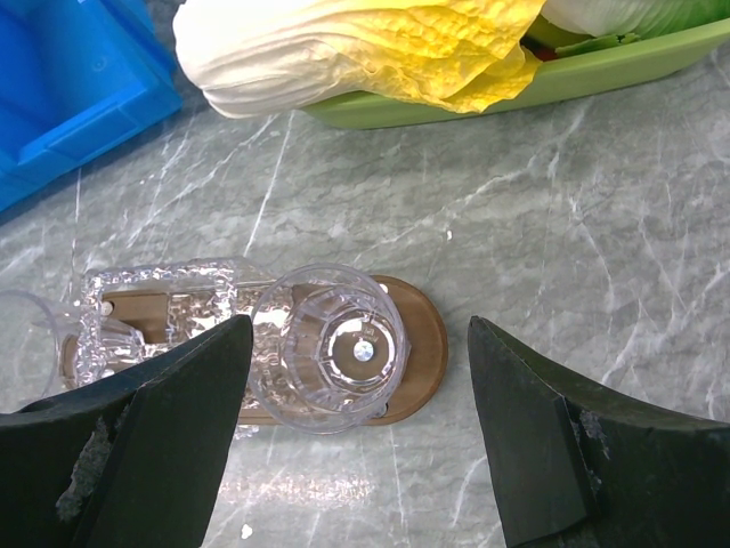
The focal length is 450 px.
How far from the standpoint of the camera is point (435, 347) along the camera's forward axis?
297 millimetres

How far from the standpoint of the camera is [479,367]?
0.133 m

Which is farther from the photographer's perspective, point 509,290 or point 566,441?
point 509,290

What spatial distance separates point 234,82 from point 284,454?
0.254 m

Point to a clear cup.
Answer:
(331, 343)

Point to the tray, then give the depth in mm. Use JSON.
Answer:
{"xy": [420, 343], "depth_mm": 299}

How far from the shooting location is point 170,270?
25.3cm

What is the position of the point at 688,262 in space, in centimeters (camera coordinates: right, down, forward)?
(21.3, -0.6, 30.0)

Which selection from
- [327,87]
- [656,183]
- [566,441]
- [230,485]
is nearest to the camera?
[566,441]

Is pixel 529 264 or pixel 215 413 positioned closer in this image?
pixel 215 413

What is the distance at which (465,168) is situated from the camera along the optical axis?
0.345 meters

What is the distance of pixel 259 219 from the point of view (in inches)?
14.67

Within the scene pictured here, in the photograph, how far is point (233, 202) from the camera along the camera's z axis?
381 mm

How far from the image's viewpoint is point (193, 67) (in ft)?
0.807

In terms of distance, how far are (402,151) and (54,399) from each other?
312 mm

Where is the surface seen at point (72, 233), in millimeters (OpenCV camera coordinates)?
(-277, -35, 410)

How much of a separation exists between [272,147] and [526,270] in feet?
0.757

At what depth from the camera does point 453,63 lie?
0.220 m

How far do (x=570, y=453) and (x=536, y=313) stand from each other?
10.12 inches
